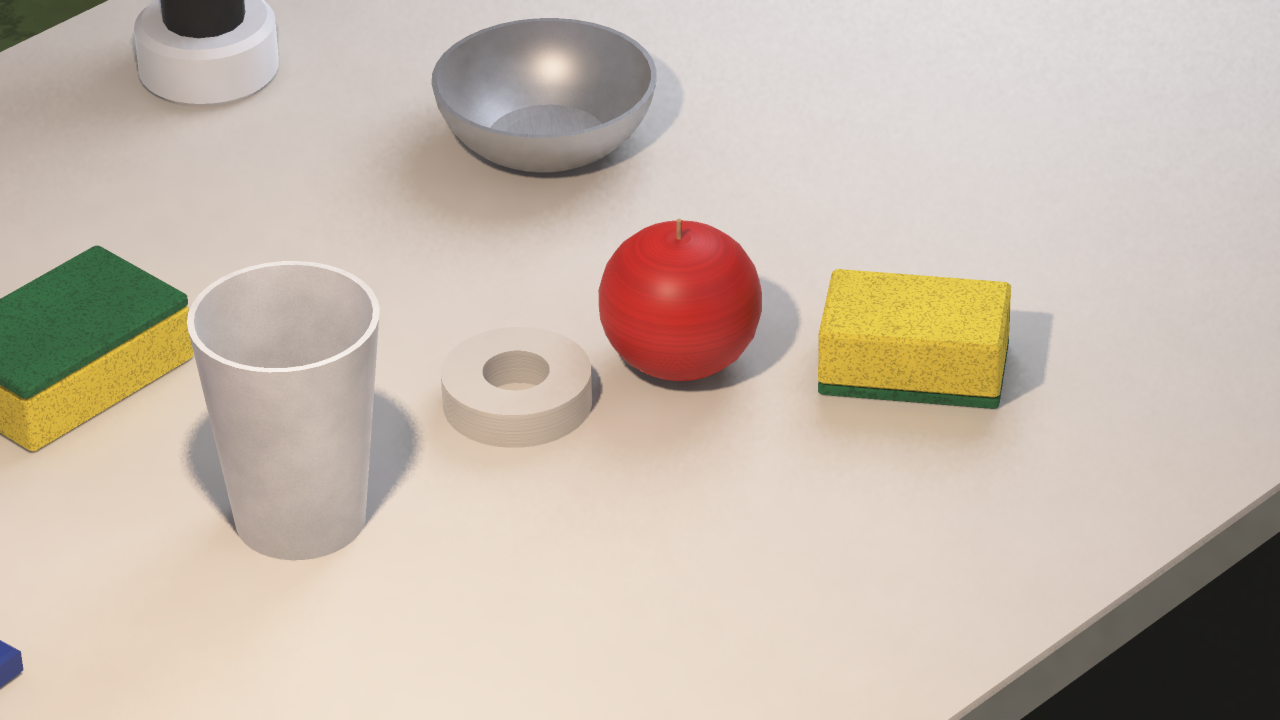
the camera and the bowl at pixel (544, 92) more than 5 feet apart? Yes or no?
Yes
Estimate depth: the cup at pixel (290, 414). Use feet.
5.9 feet
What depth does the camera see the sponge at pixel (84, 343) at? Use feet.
6.3 feet
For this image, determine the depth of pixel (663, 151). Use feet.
7.0 feet
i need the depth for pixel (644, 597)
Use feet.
6.0 feet
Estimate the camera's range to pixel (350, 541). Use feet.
6.1 feet
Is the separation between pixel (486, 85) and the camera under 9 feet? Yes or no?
Yes
